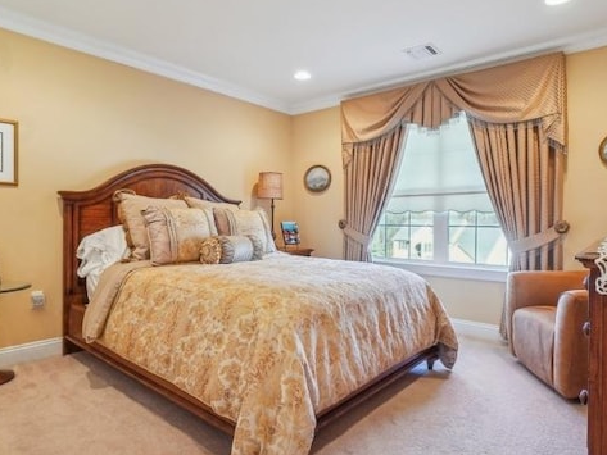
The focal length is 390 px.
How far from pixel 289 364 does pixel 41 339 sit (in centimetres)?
241

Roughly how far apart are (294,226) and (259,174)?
2.39ft

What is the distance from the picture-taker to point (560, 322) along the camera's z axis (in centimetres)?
239

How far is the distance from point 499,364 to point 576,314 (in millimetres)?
875

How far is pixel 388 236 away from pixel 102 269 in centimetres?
289

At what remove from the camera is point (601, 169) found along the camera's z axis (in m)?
3.08

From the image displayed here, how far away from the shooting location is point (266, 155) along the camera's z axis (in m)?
4.77

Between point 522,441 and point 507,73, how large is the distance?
2.88m

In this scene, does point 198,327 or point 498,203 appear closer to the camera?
point 198,327

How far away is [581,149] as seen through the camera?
3.15 m

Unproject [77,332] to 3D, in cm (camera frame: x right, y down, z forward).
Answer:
(-172, 80, 296)

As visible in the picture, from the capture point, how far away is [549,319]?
2.59 m

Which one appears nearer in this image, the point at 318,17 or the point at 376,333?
the point at 376,333

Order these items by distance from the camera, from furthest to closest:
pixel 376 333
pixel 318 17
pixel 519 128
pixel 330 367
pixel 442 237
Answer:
pixel 442 237 → pixel 519 128 → pixel 318 17 → pixel 376 333 → pixel 330 367

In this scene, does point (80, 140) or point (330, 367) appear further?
point (80, 140)

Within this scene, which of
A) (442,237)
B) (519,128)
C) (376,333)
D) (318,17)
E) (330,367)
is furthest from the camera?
(442,237)

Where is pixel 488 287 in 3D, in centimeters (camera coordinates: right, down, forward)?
(172, 56, 365)

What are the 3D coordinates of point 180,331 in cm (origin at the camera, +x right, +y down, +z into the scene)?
(-65, 55, 207)

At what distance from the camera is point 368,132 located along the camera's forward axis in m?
4.22

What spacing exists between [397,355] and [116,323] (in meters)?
1.78

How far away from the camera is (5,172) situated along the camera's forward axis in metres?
2.78

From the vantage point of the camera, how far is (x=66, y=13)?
2735mm

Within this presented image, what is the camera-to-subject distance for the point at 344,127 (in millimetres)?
4434
